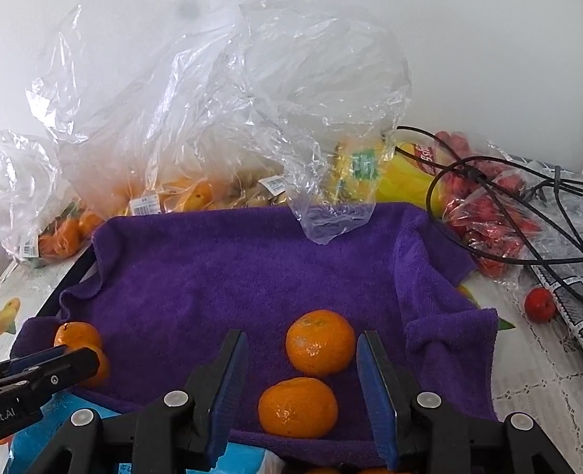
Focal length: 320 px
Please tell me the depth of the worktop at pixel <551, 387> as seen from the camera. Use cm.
About 14.2 centimetres from the camera.

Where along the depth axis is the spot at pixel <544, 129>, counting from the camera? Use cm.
34.8 centimetres or so.

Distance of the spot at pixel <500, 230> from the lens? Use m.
It's about 0.227 metres away.

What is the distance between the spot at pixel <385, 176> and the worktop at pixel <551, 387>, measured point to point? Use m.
Roughly 0.235 metres.

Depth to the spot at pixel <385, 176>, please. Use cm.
It's about 29.8 centimetres away.

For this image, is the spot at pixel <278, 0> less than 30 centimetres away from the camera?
Yes

